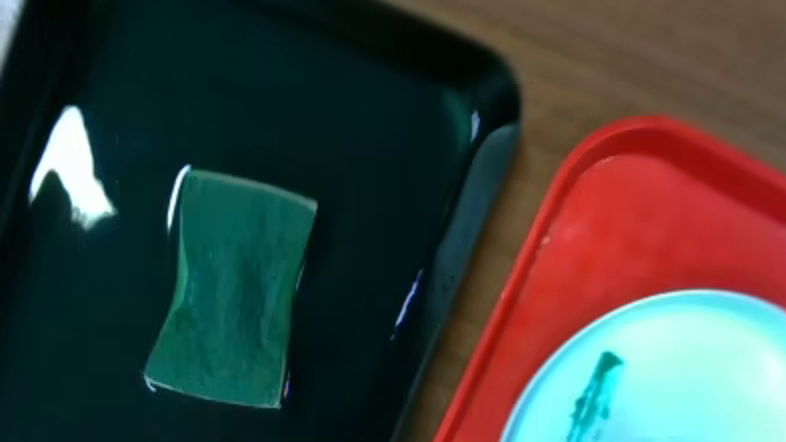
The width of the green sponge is 4.6 cm.
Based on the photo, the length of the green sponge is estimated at 8.8 cm.
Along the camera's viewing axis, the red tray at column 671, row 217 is 30.2 cm out.
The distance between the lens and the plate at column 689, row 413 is 31.3 cm.
